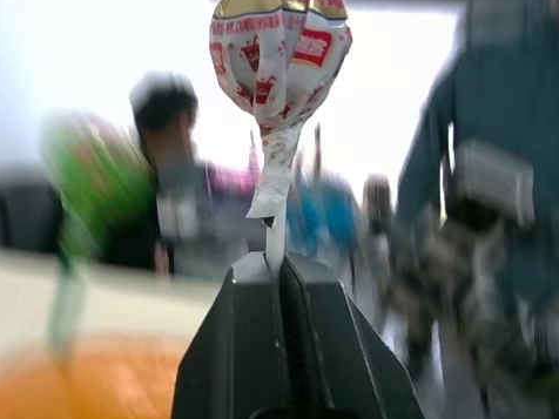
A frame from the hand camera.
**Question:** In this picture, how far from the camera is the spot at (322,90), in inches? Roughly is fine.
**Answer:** Estimated at 4 in.

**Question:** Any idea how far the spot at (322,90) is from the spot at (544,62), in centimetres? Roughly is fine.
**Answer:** Around 97 cm, point to point.

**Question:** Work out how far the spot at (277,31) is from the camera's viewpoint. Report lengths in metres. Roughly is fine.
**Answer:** 0.10 m from the camera.

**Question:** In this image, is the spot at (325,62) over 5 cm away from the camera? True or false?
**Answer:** True.

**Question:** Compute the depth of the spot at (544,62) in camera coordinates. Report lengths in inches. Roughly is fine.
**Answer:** Somewhere near 36 in.

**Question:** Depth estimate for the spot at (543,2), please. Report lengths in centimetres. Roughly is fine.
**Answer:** That's 95 cm.

